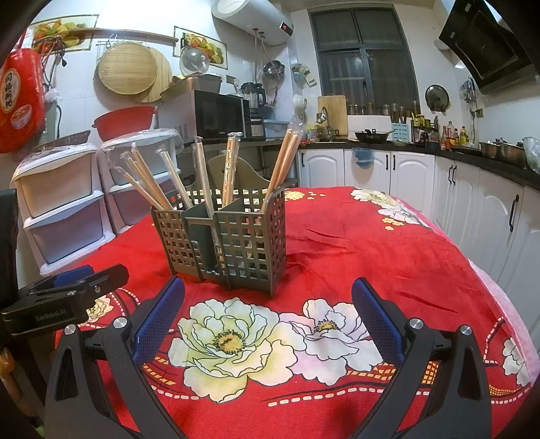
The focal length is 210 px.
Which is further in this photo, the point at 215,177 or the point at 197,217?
the point at 215,177

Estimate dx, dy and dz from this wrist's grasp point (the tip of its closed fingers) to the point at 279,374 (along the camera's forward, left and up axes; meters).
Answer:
(0.009, -0.008, -0.090)

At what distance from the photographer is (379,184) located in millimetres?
1560

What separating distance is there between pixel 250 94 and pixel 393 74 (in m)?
1.737

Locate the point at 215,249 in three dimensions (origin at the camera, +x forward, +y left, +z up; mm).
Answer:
(246, 65, -33)

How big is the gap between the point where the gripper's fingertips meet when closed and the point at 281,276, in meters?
0.146

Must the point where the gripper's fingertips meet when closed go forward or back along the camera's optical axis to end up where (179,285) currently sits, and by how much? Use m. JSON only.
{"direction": "back", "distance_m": 0.029}

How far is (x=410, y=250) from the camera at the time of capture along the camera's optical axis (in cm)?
26.8

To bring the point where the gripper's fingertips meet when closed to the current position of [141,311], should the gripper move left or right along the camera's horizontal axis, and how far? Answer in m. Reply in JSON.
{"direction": "left", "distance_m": 0.054}

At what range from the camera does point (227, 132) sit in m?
1.039

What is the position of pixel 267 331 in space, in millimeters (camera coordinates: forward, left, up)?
(187, 1, -109)

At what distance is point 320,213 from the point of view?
46.1 centimetres

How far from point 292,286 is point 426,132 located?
7.262ft

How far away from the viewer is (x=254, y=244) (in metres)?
0.223

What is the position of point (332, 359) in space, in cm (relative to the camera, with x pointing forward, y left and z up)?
(14.5, -5.6, -11.9)

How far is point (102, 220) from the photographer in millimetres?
588

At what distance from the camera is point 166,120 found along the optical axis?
3.021 ft

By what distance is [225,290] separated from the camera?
251 mm

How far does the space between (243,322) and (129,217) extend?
2.325 feet

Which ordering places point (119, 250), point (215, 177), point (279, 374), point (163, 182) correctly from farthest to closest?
point (163, 182)
point (119, 250)
point (215, 177)
point (279, 374)

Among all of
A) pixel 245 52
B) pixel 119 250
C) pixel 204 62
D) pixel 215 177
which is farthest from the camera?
pixel 245 52

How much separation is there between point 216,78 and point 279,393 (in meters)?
1.180

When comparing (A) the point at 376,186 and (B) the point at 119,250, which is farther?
(A) the point at 376,186

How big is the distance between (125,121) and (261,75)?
5.604 ft

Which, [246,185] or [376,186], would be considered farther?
[376,186]

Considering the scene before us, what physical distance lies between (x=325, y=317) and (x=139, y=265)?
1.028 ft

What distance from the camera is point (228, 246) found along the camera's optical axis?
23.7 centimetres
